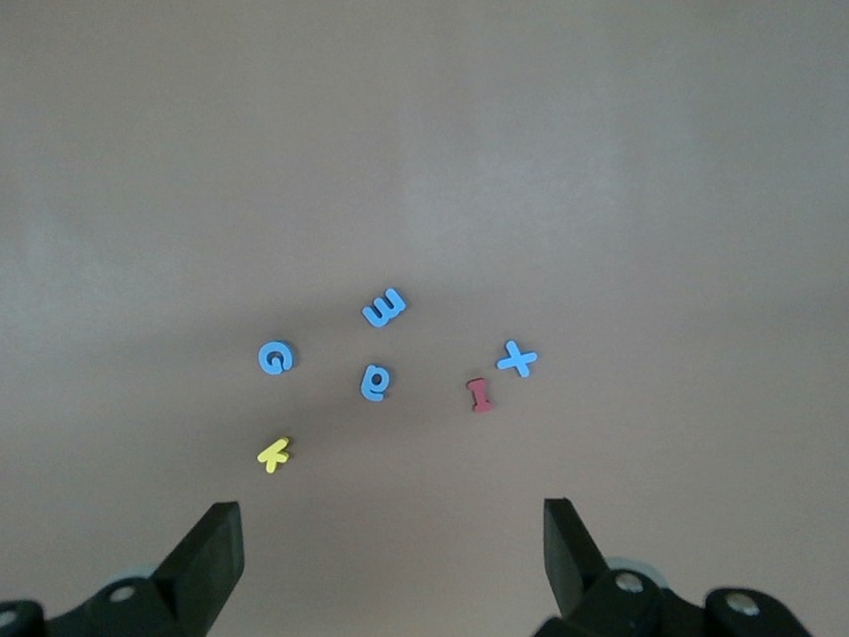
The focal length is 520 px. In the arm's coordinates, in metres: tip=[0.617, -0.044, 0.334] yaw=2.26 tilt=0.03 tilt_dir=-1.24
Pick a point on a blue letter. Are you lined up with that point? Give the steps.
Blue letter: at (378, 315)
Spot straight below the gripper: (421, 345)
Error right in the picture: about -0.040 m
Error up in the picture: about 0.030 m
Picture right, in the arm's axes = (cos(yaw), sin(yaw)) = (cos(2.26), sin(2.26)) = (-0.636, 0.772)
Picture up, in the arm's axes = (-sin(yaw), cos(yaw)) = (-0.772, -0.636)
Move = error right * picture right + error up * picture up = -0.040 * (-0.636, 0.772) + 0.030 * (-0.772, -0.636) = (0.002, -0.050) m
New position = tip + move = (0.617, -0.044) + (0.002, -0.050) = (0.619, -0.094) m
Length of the move = sqrt(0.002^2 + (-0.050)^2) = 0.050 m
Lined up (within 0.02 m)? 0.050 >= 0.02, so no
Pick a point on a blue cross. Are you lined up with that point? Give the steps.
Blue cross: at (518, 358)
Spot straight below the gripper: (421, 345)
Error right in the picture: about 0.091 m
Error up in the picture: about -0.013 m
Picture right, in the arm's axes = (cos(yaw), sin(yaw)) = (cos(2.26), sin(2.26)) = (-0.636, 0.772)
Picture up, in the arm's axes = (-sin(yaw), cos(yaw)) = (-0.772, -0.636)
Move = error right * picture right + error up * picture up = 0.091 * (-0.636, 0.772) + (-0.013) * (-0.772, -0.636) = (-0.048, 0.079) m
New position = tip + move = (0.617, -0.044) + (-0.048, 0.079) = (0.569, 0.035) m
Length of the move = sqrt((-0.048)^2 + 0.079^2) = 0.092 m
Lined up (within 0.02 m)? 0.092 >= 0.02, so no
